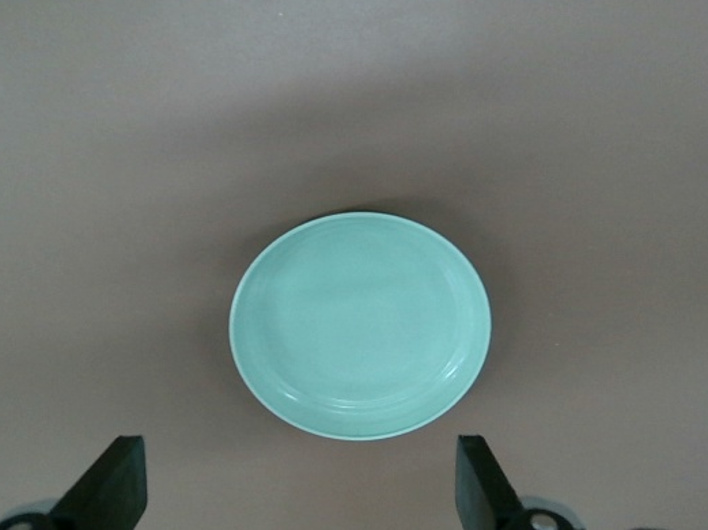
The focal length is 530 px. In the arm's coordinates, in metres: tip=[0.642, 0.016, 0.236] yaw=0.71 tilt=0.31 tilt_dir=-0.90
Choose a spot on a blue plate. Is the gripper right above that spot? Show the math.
Blue plate: at (360, 320)
Going straight down, the gripper lands at: (324, 215)
Error right in the picture: about 0.026 m
Error up in the picture: about -0.094 m
Picture right, in the arm's axes = (cos(yaw), sin(yaw)) = (cos(0.71), sin(0.71)) = (0.758, 0.652)
Picture up, in the arm's axes = (-sin(yaw), cos(yaw)) = (-0.652, 0.758)
Move = error right * picture right + error up * picture up = 0.026 * (0.758, 0.652) + (-0.094) * (-0.652, 0.758) = (0.081, -0.054) m
Target = tip + move = (0.642, 0.016) + (0.081, -0.054) = (0.723, -0.038) m
Length of the move = sqrt(0.081^2 + (-0.054)^2) = 0.097 m
Lined up (within 0.02 m)? 0.097 >= 0.02, so no
